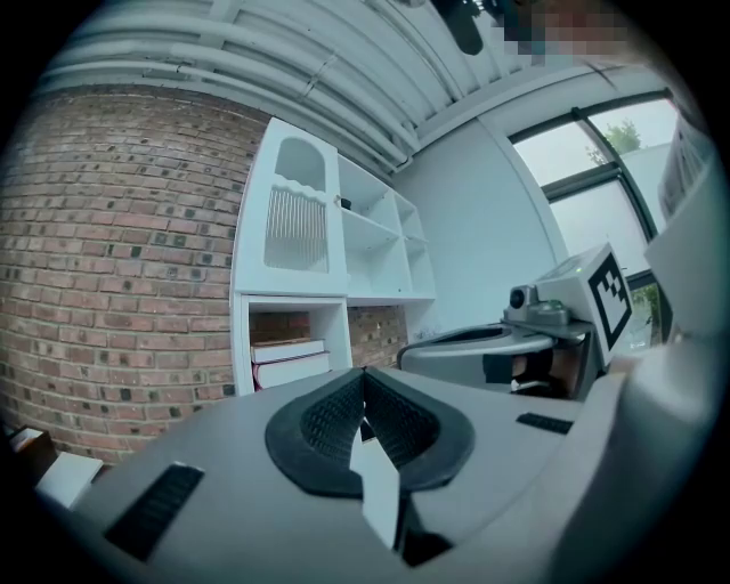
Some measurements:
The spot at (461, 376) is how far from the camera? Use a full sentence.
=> The depth of the spot at (461, 376) is 95 millimetres.
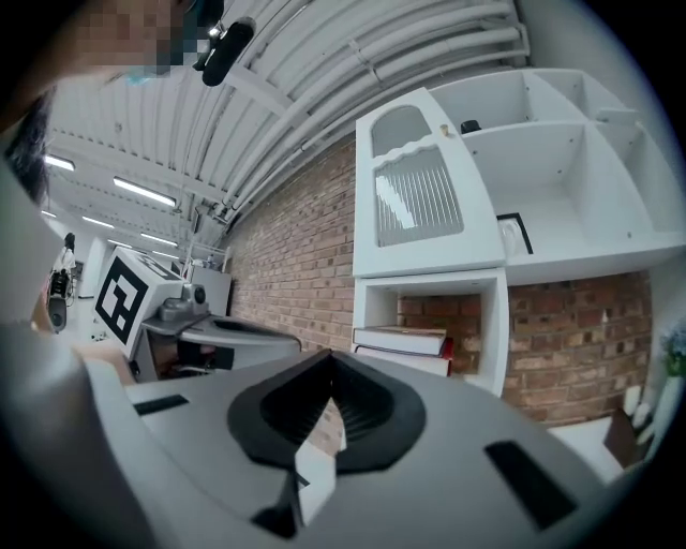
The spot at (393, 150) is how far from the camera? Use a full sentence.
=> The depth of the spot at (393, 150) is 362 millimetres.
